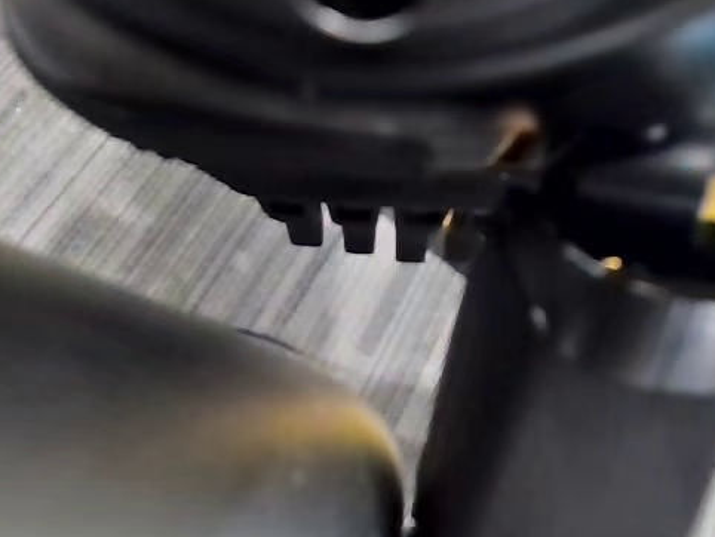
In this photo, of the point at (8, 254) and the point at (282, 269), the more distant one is the point at (282, 269).
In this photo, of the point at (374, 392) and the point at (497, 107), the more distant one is the point at (374, 392).
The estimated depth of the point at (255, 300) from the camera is 61.9 centimeters.
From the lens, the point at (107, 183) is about 58.6 centimeters away.
